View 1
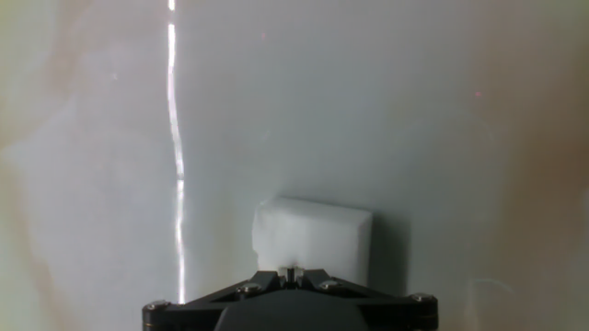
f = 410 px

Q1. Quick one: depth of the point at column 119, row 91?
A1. Approx. 0.300 meters

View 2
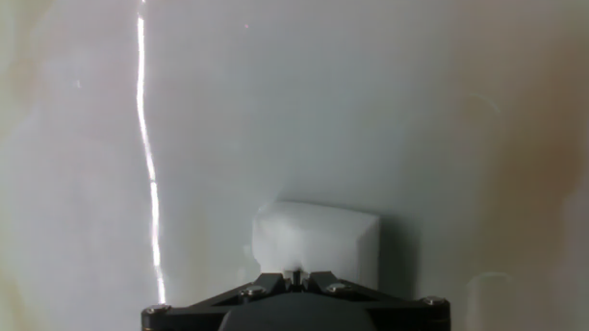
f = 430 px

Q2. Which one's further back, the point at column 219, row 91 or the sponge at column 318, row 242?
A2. The point at column 219, row 91

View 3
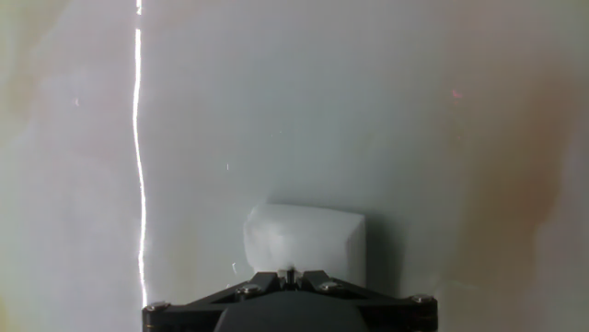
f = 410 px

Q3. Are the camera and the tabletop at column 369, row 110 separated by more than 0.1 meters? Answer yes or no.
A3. Yes

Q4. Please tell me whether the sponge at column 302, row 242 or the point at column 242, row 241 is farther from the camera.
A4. The point at column 242, row 241

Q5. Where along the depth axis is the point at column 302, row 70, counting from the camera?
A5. Approx. 0.250 meters

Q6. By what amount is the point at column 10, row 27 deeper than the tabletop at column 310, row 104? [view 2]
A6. Approx. 0.060 meters

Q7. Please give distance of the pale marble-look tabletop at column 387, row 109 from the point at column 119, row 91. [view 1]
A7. Approx. 0.190 meters

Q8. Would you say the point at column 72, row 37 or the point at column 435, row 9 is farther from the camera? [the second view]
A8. The point at column 72, row 37

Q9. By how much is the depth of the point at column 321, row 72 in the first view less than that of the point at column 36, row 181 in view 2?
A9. 0.073 meters

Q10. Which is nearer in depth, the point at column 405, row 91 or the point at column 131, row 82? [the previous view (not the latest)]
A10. The point at column 405, row 91

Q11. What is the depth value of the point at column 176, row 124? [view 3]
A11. Approx. 0.280 meters

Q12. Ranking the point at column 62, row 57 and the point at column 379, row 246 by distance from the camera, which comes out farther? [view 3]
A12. The point at column 62, row 57

